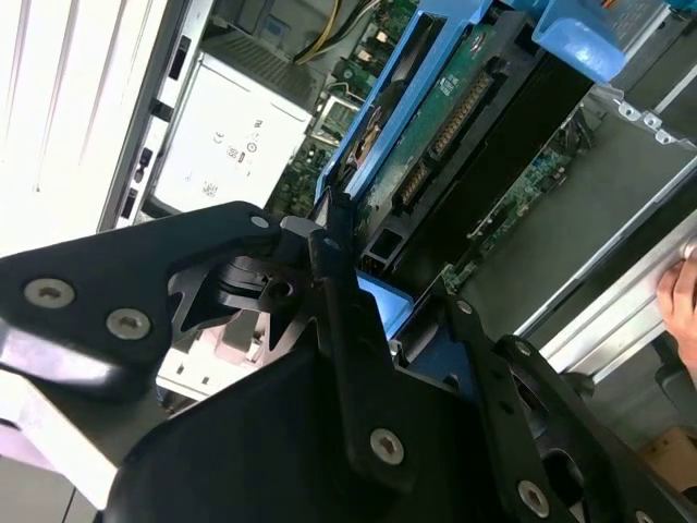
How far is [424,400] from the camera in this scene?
3.31 inches

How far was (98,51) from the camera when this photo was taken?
415 millimetres

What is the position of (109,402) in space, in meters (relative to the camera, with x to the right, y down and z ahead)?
(-0.035, 0.021, 0.064)

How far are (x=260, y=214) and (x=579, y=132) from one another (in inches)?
14.16

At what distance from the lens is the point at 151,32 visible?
25.1 cm

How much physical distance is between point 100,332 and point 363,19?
389 millimetres

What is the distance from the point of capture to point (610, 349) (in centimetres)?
59.6

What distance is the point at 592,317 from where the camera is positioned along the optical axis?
1.868 ft

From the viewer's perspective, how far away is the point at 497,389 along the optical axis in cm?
9.0

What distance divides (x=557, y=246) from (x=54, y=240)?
1.863ft

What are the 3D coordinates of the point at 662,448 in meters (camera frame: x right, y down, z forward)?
(1.450, 0.866, 1.958)

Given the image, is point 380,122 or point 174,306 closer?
point 174,306

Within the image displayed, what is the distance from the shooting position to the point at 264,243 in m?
0.106

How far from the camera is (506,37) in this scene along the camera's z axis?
105 millimetres

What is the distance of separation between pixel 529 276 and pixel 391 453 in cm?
37.2

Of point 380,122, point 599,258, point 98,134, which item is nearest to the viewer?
point 380,122

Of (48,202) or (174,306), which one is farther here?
(48,202)

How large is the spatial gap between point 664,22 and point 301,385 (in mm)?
485

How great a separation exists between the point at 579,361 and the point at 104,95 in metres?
0.681

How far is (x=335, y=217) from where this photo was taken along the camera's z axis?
0.138 metres

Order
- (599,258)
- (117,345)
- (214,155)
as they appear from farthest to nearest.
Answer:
1. (599,258)
2. (214,155)
3. (117,345)

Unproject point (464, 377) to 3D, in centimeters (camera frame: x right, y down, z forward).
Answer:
(2.6, 2.6, 9.5)

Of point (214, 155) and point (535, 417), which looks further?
point (214, 155)
